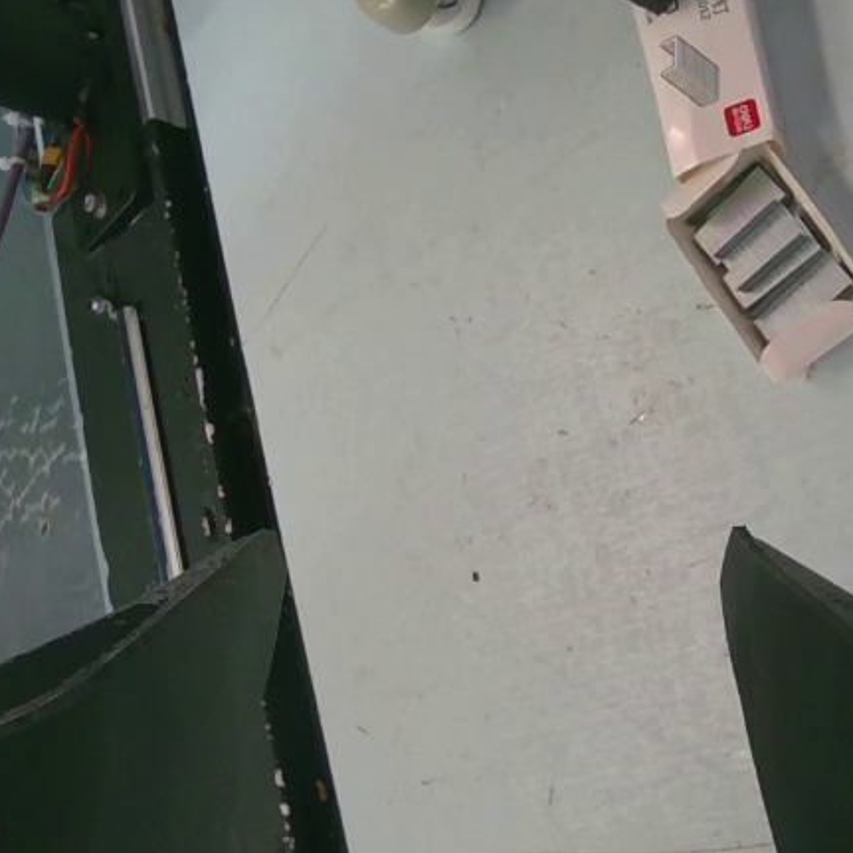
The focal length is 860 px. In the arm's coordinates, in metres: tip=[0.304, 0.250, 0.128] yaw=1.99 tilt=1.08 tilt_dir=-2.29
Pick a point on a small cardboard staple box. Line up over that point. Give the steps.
Small cardboard staple box: pixel (701, 40)
Spot straight below the gripper: (759, 529)
Offset right in the picture ≈ -0.005 m
Offset up in the picture ≈ 0.135 m
Picture right, in the arm's axes = (cos(yaw), sin(yaw)) = (cos(1.99), sin(1.99)) = (-0.407, 0.913)
Picture up, in the arm's axes = (-sin(yaw), cos(yaw)) = (-0.913, -0.407)
Move = offset right × picture right + offset up × picture up = -0.005 × (-0.407, 0.913) + 0.135 × (-0.913, -0.407) = (-0.121, -0.060) m
Goal = tip + move = (0.304, 0.250) + (-0.121, -0.060) = (0.183, 0.190) m
Length of the move = √((-0.121)² + (-0.060)²) = 0.135 m
Lined up to begin with (within 0.02 m)? 0.135 ≥ 0.02, so no
